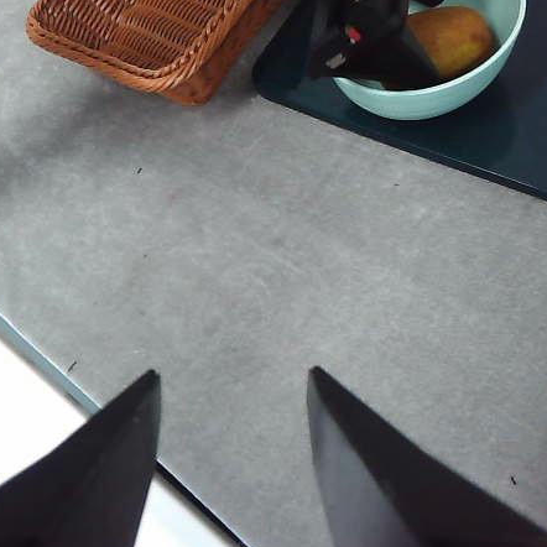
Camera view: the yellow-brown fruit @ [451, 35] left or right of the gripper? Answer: Pretty sure it's right.
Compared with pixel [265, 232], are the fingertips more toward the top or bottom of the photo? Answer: The fingertips are closer to the bottom edge than pixel [265, 232].
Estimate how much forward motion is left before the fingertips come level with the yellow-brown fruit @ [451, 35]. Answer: Still 25.4 centimetres.
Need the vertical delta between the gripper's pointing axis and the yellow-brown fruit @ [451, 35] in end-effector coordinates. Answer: Should be 7.2 centimetres up.
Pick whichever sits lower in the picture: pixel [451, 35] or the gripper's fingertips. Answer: The gripper's fingertips are lower in the picture.
